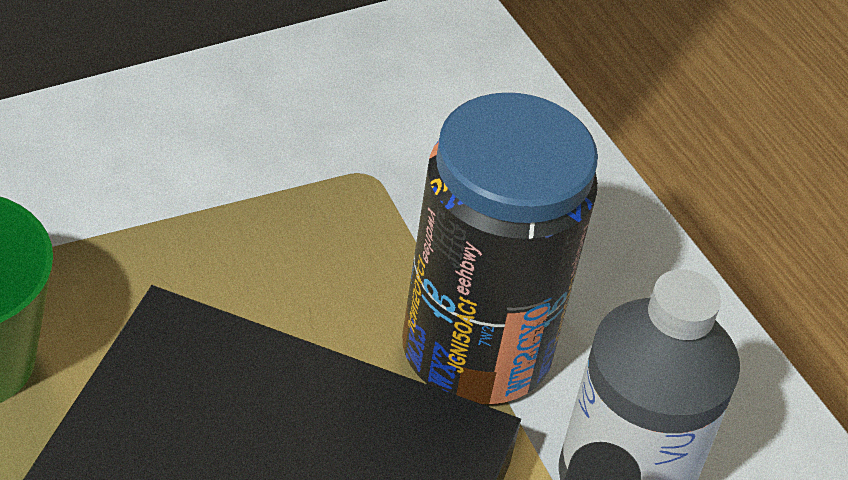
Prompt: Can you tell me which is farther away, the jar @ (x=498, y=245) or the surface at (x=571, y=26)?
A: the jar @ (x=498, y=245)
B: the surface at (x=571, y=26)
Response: B

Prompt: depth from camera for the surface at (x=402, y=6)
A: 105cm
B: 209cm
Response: A

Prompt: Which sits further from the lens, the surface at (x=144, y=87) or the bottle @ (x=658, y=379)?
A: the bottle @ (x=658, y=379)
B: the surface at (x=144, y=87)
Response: B

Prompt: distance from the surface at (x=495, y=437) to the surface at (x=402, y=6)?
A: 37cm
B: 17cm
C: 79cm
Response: A

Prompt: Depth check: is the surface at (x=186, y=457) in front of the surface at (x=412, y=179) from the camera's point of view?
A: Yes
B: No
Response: A

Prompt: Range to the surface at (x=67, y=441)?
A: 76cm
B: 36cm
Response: A

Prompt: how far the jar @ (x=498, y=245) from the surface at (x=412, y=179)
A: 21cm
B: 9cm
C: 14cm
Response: A

